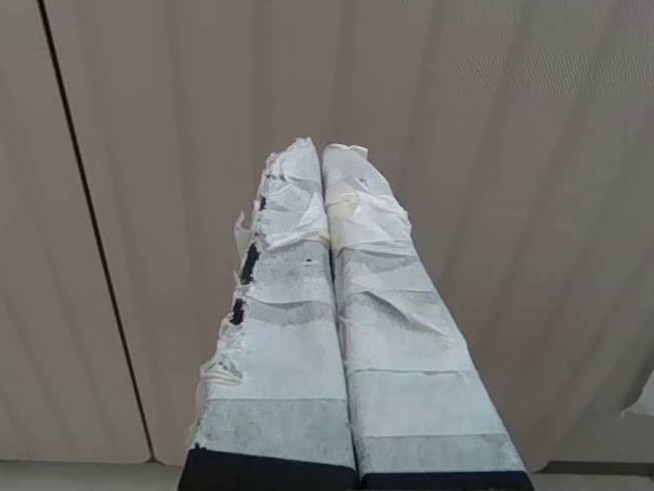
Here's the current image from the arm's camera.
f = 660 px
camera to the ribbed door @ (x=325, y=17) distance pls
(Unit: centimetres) Approximately 33.5 cm.
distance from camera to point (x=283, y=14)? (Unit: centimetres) I'd estimate 33.3 cm.
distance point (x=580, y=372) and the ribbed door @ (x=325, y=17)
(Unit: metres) Looks like 0.406 m.
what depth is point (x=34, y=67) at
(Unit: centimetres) 34.8 cm or so.
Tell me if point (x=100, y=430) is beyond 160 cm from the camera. no
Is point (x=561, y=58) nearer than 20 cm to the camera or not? no
